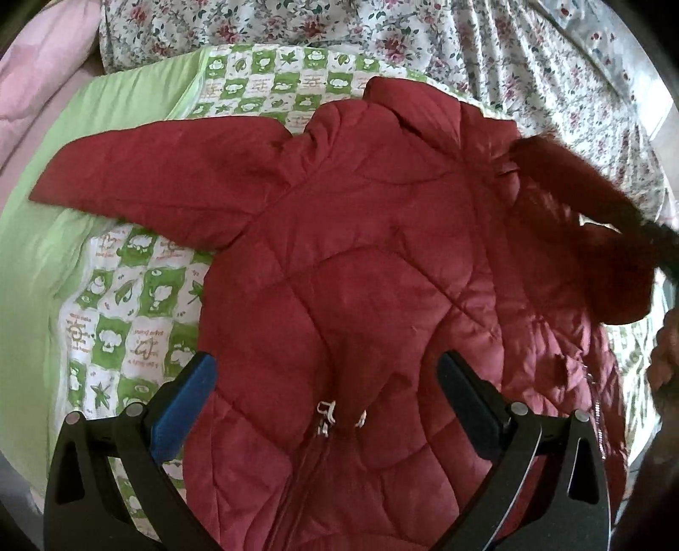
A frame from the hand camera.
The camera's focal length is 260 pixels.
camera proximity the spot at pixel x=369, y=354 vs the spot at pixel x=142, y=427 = spot at pixel x=142, y=427
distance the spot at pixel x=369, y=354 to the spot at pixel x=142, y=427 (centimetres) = 13
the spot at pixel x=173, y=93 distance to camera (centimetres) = 29
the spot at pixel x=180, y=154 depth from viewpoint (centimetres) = 21
